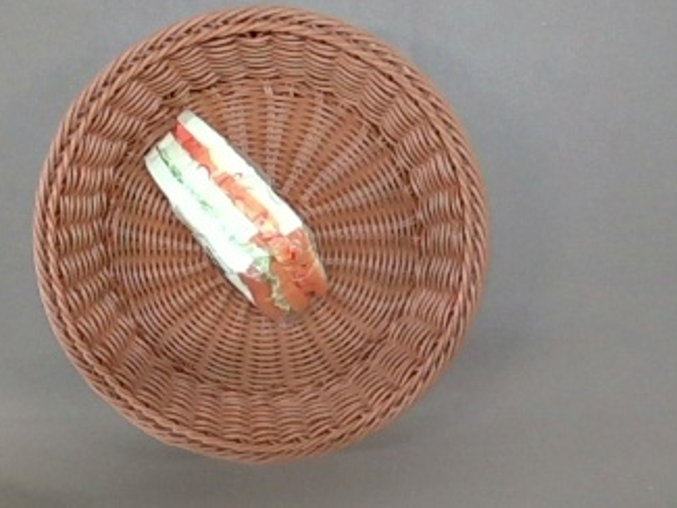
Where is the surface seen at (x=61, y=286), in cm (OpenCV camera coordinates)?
(-17.9, 2.1, 51.6)

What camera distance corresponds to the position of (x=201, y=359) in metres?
0.568

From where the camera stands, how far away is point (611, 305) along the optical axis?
1.951ft

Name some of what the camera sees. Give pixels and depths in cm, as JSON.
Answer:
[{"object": "basket", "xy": [411, 336], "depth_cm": 55.7}]

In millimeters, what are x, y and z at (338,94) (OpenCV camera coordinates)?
(-1, -105, 554)

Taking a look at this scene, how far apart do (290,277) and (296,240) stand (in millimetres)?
32

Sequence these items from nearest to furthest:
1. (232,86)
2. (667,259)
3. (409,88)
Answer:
1. (409,88)
2. (232,86)
3. (667,259)

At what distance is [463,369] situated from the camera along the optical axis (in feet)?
1.949

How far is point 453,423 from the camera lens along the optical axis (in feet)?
1.960

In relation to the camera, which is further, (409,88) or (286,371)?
(286,371)

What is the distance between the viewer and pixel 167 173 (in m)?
0.519

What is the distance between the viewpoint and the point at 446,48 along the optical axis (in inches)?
22.51

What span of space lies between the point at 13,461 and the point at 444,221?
362 millimetres

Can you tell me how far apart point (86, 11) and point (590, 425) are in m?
0.466

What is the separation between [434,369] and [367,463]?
0.109 metres

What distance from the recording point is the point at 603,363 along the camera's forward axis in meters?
0.598

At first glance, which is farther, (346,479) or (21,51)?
(346,479)

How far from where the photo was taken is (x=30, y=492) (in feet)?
1.928
